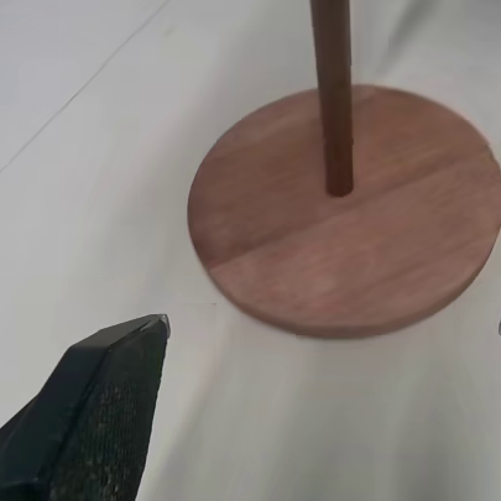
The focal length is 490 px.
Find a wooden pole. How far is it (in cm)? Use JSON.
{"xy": [335, 110], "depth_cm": 17.6}
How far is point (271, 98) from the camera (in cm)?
27.6
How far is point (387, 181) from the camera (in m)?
0.219
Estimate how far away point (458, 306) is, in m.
0.193
